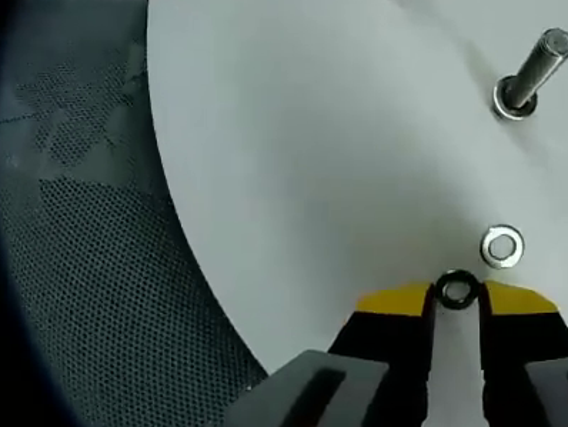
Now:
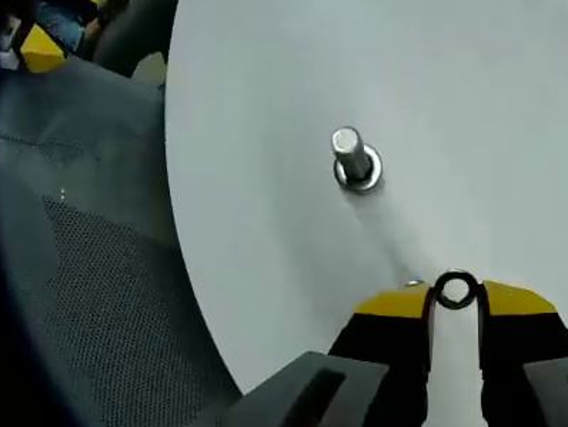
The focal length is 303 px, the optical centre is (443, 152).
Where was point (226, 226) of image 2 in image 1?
[213, 87]
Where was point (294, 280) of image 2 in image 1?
[310, 130]
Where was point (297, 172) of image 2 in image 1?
out of view
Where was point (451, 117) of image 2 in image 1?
out of view
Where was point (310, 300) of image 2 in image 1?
[337, 157]
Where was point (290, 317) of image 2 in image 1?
[306, 197]
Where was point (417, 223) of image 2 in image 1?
[496, 14]
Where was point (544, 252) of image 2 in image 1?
out of view
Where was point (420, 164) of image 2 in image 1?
out of view
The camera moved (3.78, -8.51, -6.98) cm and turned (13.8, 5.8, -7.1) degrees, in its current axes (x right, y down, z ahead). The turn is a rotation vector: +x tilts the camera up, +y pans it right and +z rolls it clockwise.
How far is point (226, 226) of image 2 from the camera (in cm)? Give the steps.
In image 1: (213, 87)
Lens distortion: too large to triangulate
Depth by eye ≈ 19.8 cm
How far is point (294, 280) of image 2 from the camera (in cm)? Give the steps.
In image 1: (310, 130)
Lens distortion: too large to triangulate
Depth by eye ≈ 19.4 cm
